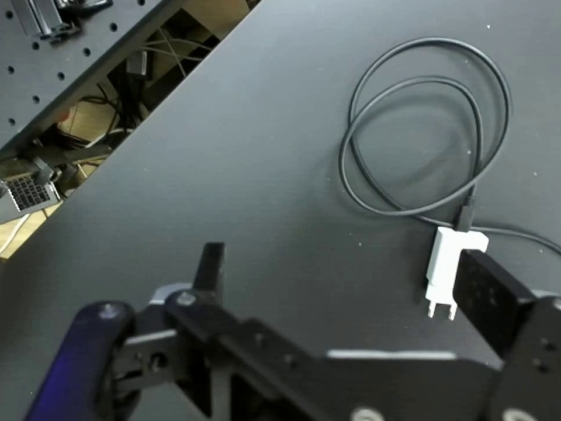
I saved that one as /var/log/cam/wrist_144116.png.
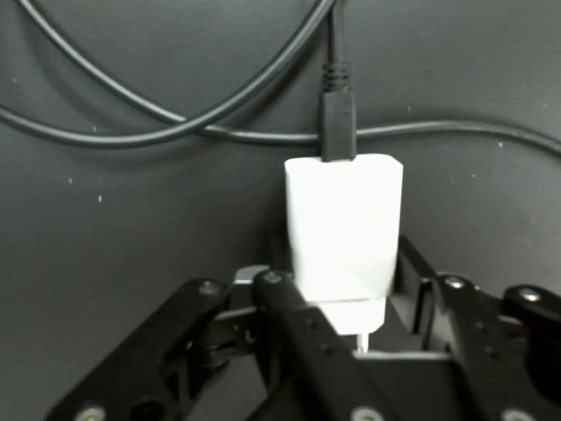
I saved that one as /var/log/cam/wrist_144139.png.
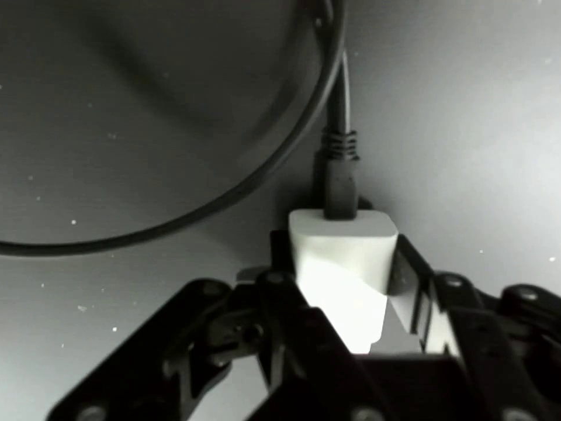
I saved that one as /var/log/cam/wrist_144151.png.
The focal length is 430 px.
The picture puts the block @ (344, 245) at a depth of 0.149 m.
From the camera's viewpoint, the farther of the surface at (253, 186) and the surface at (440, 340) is the surface at (253, 186).
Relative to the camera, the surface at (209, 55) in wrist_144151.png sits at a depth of 0.140 m.
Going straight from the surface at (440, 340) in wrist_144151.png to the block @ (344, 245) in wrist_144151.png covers 0.048 m.
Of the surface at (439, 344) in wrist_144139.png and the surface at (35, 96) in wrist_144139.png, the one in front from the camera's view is the surface at (439, 344) in wrist_144139.png.
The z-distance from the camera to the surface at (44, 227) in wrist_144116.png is 0.397 m.
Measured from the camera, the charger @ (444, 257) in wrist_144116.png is 0.380 m away.
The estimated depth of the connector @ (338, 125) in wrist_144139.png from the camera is 0.145 m.
